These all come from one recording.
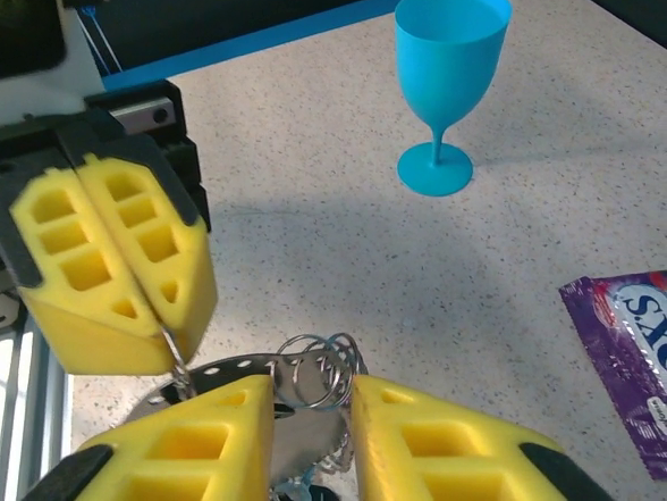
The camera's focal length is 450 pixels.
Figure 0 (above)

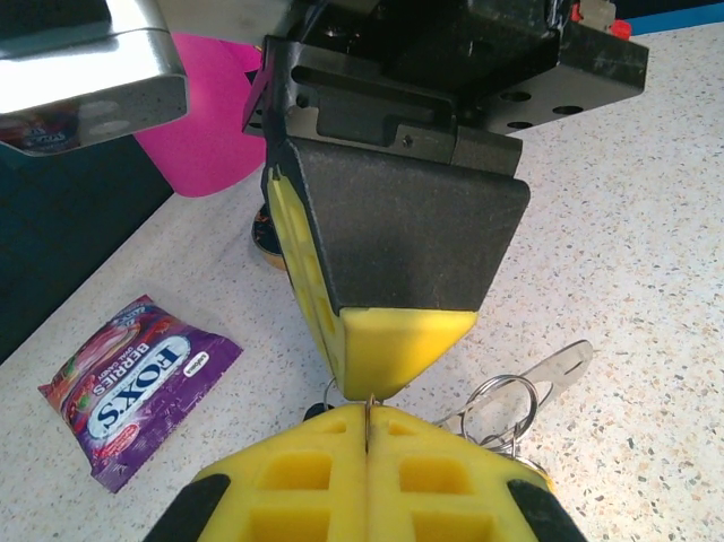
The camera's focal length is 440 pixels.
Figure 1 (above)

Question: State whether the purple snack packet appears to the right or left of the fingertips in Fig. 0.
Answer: right

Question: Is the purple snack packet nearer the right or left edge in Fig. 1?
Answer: left

